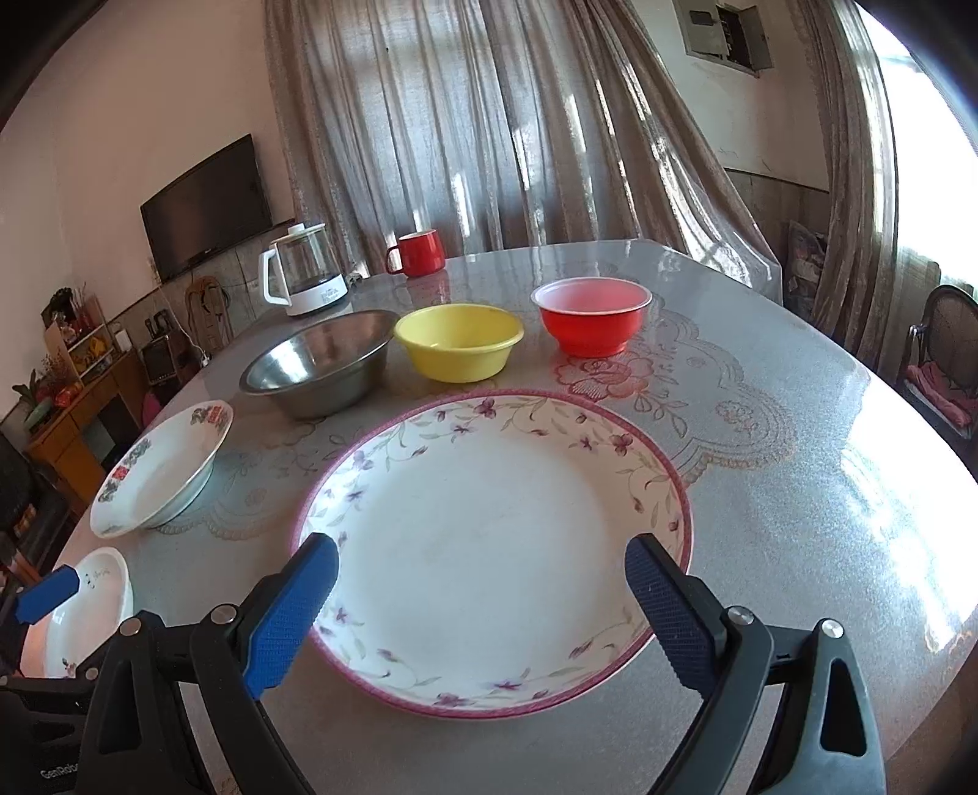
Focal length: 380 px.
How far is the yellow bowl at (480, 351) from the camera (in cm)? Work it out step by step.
True size ~ 9.5 cm
Opposite edges: (401, 343), (516, 343)
Size in pixels = 516 - 401 = 115 px
Depth = focal length * true size / size in pixels = 380 * 9.5 / 115 = 31.4 cm
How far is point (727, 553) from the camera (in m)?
0.159
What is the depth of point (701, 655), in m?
0.057
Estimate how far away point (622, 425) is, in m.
0.216
